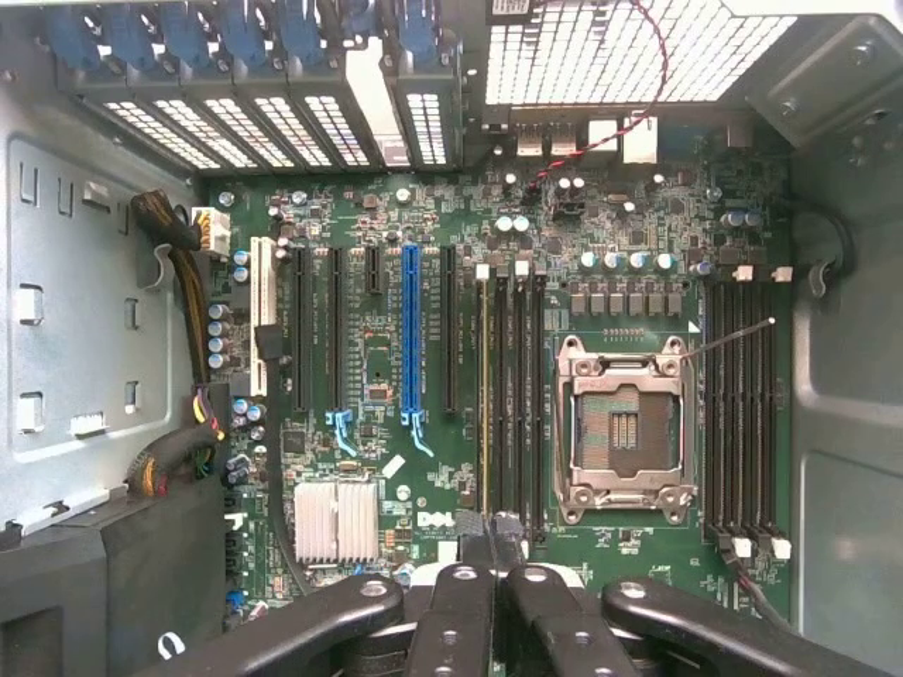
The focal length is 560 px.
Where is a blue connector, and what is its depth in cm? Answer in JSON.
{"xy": [412, 412], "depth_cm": 30.0}
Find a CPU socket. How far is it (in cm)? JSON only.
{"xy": [625, 429], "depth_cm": 30.3}
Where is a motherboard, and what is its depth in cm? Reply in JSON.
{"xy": [497, 332], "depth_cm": 30.6}
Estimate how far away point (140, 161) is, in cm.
26.2
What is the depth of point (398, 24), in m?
0.188
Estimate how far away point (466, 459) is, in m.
0.309
